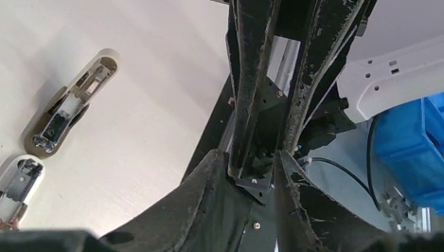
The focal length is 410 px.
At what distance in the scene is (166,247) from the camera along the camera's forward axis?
6.5cm

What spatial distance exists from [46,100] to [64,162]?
5.9cm

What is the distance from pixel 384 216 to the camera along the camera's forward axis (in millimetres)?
761

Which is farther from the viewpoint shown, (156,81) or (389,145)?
(389,145)

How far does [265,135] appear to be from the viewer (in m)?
0.54

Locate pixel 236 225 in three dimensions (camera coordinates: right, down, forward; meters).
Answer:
(0.018, 0.118, 0.487)

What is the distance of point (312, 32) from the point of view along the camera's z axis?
0.467 ft

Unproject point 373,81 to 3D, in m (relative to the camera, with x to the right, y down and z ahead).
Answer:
(0.167, -0.050, 0.438)

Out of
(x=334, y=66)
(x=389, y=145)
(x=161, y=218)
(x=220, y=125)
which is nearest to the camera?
(x=161, y=218)

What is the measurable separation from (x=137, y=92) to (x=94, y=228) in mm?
154

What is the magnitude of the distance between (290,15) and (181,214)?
102 millimetres

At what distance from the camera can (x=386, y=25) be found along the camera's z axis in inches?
29.03

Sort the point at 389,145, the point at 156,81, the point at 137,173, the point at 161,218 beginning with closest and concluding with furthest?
the point at 161,218, the point at 137,173, the point at 156,81, the point at 389,145

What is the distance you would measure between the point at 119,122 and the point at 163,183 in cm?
7.8

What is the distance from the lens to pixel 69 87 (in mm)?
376

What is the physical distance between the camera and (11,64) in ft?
1.23

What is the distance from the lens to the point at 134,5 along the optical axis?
0.50 metres

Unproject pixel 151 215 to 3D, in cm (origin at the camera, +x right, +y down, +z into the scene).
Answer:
(-1.5, 1.9, 8.9)

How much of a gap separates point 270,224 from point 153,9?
313mm

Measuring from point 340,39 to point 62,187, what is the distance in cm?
30.0

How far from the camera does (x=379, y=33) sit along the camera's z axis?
2.474 feet

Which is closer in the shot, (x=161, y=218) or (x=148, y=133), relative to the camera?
(x=161, y=218)

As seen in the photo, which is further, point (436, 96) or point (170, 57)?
point (436, 96)
